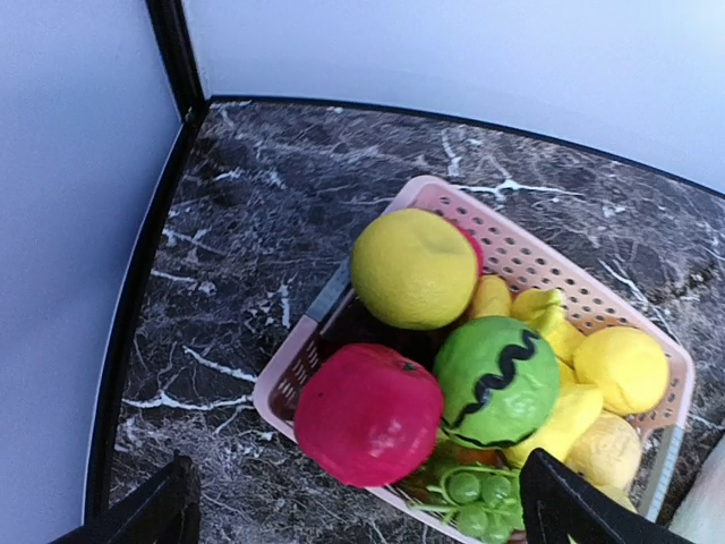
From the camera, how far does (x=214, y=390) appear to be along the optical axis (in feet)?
0.942

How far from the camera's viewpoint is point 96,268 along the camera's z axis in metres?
0.306

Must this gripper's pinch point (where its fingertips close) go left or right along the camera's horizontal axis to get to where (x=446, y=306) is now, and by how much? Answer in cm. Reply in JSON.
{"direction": "right", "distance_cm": 4.8}

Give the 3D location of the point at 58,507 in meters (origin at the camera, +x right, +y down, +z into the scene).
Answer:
(-0.243, 0.193, 0.215)

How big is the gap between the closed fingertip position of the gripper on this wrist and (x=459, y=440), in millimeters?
126

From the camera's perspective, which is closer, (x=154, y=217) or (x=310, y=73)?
(x=154, y=217)

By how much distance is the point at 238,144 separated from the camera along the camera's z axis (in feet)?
1.292

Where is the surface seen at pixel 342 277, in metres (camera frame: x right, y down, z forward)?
(-0.006, 0.002, 0.245)

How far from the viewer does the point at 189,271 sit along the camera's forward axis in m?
0.328

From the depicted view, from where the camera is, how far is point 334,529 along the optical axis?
0.248 m

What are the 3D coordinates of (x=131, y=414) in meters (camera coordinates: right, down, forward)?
(-0.181, 0.115, 0.270)

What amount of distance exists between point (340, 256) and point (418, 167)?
0.137 m

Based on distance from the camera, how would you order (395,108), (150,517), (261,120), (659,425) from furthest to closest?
(395,108)
(261,120)
(659,425)
(150,517)

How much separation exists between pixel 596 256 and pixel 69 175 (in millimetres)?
516

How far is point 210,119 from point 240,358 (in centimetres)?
28.0

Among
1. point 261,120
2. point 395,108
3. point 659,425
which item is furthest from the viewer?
point 395,108

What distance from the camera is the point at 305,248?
13.63 inches

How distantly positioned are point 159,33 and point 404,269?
383 millimetres

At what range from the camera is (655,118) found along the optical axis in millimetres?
394

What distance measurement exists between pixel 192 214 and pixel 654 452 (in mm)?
523

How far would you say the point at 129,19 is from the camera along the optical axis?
282 mm

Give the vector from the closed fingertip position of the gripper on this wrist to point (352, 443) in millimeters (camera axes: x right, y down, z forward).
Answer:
(-2, 20, 66)

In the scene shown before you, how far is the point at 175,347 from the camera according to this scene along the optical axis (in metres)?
0.298

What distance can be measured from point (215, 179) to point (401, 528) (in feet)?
1.182

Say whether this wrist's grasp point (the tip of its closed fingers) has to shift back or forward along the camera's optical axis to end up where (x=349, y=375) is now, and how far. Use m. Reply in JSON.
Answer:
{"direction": "forward", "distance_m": 0.086}

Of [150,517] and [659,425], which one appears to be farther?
[659,425]

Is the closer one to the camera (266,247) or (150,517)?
(150,517)
